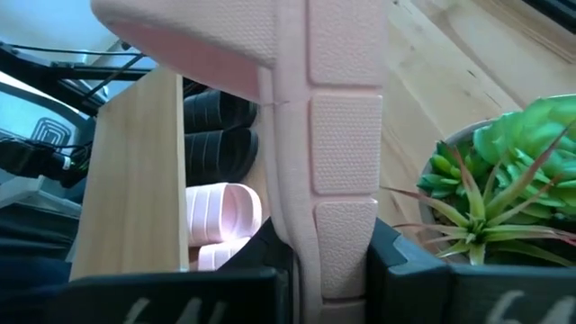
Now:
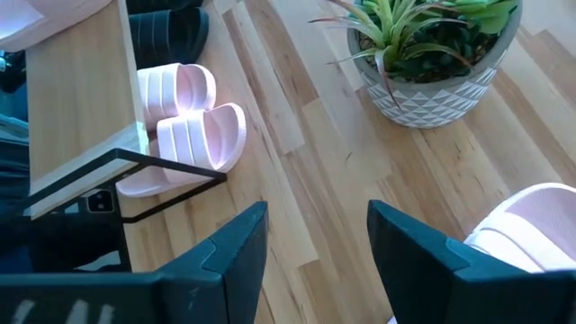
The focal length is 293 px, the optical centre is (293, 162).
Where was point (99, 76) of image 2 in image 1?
[150, 210]
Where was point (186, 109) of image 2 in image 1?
[228, 234]
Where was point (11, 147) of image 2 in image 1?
[58, 220]
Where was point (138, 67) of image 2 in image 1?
[186, 182]
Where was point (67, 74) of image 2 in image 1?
[121, 200]
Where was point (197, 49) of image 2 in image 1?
[245, 168]
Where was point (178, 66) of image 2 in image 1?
[226, 186]
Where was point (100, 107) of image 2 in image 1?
[146, 244]
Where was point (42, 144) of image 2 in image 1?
[83, 273]
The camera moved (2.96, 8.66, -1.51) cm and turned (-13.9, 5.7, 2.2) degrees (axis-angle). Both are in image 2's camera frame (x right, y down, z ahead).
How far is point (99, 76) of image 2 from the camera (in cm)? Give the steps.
Same point in image 1: (150, 210)
Lens distortion: small
Corrected for the turn = (150, 210) rotated by (13.9, -5.7, -2.2) degrees = (115, 145)
Disparity in y = 145 − 76 = 69 px
Pixels from centre = 145 − 162 = -17 px
Depth = (focal length × move down − pixels from centre × move ahead) / disparity = (293 × 8.66 − (-17) × (-1.51)) / 69 = (2537.38 − 25.67) / 69 = 2511.71 / 69 = 36.4 cm
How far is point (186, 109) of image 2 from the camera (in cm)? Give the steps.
Same point in image 1: (228, 234)
Lens distortion: small
Corrected for the turn = (228, 234) rotated by (13.9, -5.7, -2.2) degrees = (200, 165)
Disparity in y = 165 − 109 = 56 px
Pixels from centre = 165 − 162 = 3 px
Depth = (focal length × move down − pixels from centre × move ahead) / disparity = (293 × 8.66 − 3 × (-1.51)) / 56 = (2537.38 − (-4.53)) / 56 = 2541.91 / 56 = 45.4 cm
